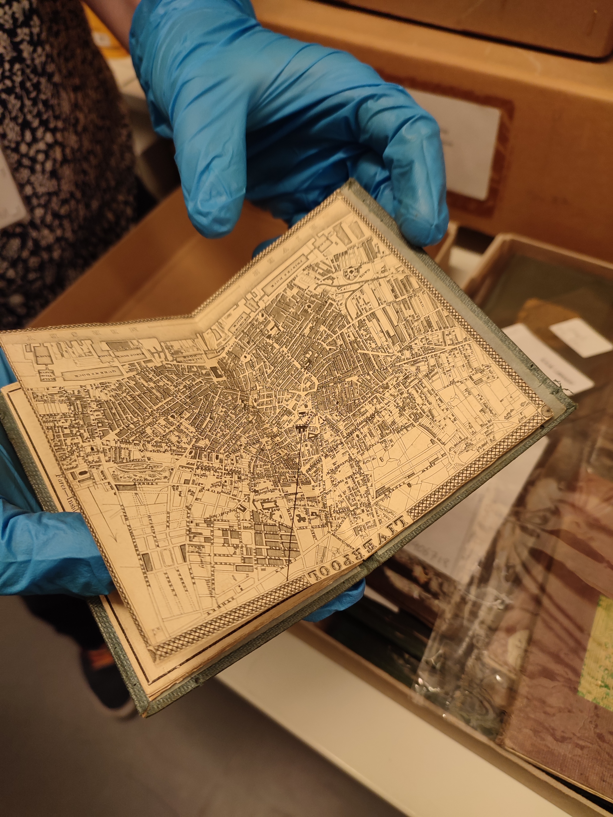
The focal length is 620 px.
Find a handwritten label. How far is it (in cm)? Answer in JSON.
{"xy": [464, 141], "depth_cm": 36.9}
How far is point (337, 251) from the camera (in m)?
0.27
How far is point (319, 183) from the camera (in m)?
0.36
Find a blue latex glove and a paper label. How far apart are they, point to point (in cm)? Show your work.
Blue latex glove: at (339, 602), depth ≈ 26.0 cm
Paper label: at (474, 520), depth ≈ 32.2 cm
Offset in the image plane ≈ 7.7 cm
Depth offset = 32.2 - 26.0 = 6.2 cm
Distance = √(offset in the image plane² + depth offset²) = √(7.7² + 6.2²) = 9.9 cm
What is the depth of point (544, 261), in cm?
39.2
